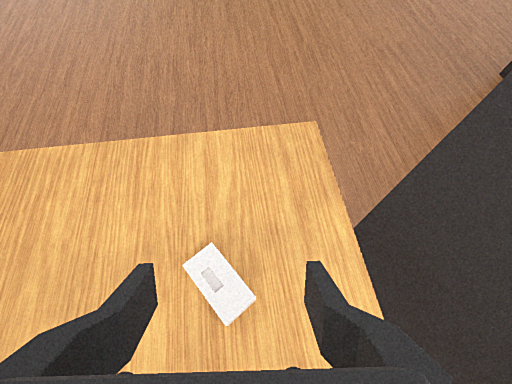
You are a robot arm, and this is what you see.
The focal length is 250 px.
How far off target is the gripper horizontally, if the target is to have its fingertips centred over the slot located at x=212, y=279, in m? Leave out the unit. 0.05
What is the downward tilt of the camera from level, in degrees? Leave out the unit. 61
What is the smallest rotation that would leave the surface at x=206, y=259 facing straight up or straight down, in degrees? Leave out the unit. 0
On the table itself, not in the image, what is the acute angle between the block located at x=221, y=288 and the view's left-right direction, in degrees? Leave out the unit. 49
